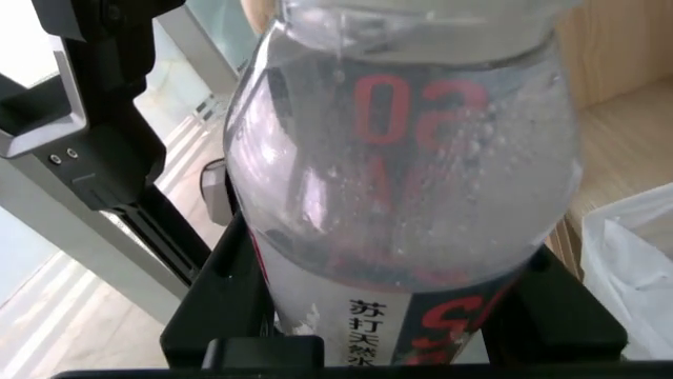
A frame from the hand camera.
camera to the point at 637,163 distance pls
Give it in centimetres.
59 centimetres
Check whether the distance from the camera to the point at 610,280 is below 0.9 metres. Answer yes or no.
yes
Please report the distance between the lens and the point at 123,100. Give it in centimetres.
21 centimetres
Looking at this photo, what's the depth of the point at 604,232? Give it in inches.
17 inches
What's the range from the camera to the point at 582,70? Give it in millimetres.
697 millimetres
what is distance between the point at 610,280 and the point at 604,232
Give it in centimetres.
7 centimetres
